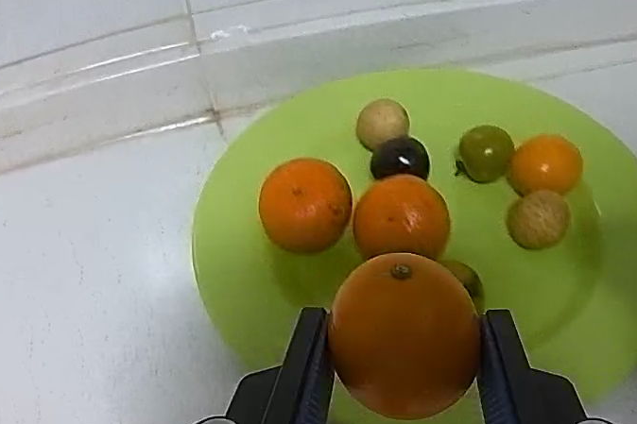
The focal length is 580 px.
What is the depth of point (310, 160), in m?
0.246
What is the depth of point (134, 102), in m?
0.305
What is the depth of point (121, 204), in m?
0.277
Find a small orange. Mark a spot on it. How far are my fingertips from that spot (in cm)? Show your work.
Where the fingertips would meet: pixel (402, 329), depth ≈ 13.1 cm
Small orange: pixel (303, 199), depth ≈ 23.4 cm
Forward = object depth − fingertip depth = 23.4 − 13.1 = 10.3 cm
Right of the fingertips ≈ -4.1 cm
Down from the fingertips ≈ -2.6 cm
Total distance = √(forward² + right² + down²) = √(10.3² + (-4.1)² + (-2.6)²) = 11.4 cm
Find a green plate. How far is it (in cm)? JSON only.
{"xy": [587, 302], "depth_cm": 22.8}
